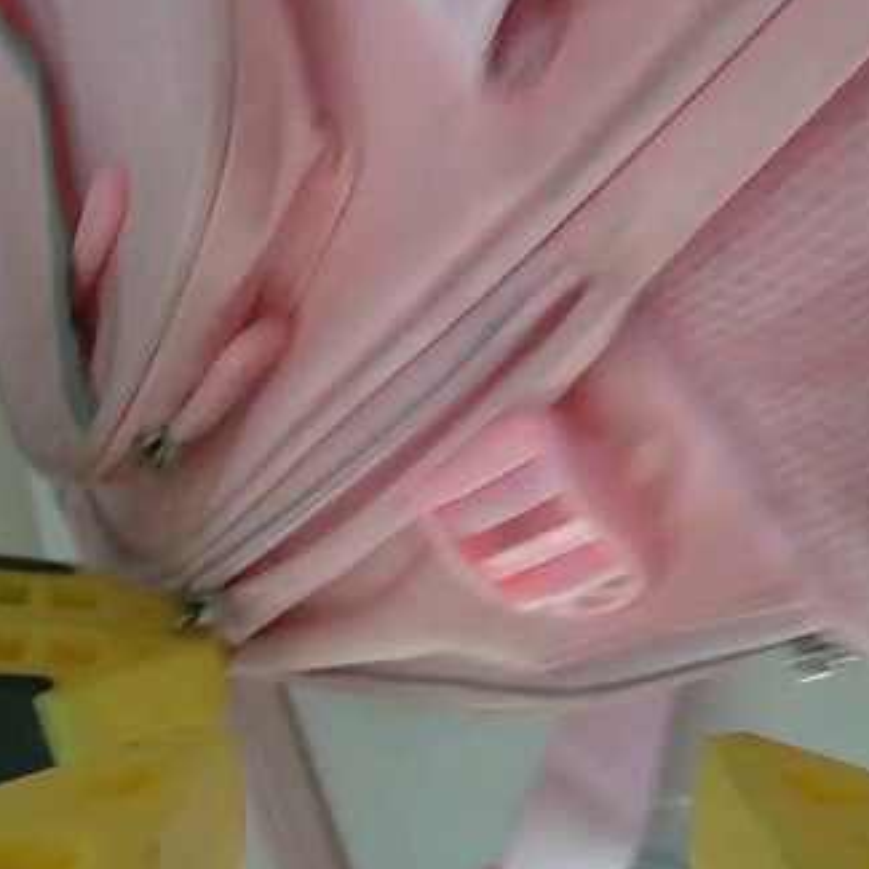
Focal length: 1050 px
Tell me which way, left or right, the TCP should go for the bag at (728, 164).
Pretty sure it's right.
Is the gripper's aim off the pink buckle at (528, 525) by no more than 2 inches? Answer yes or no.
Yes
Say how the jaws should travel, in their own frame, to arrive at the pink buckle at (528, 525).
Go 0.4 inches right, 0.9 inches down and 2.9 inches forward.
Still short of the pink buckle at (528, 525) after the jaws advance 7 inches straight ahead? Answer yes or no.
No
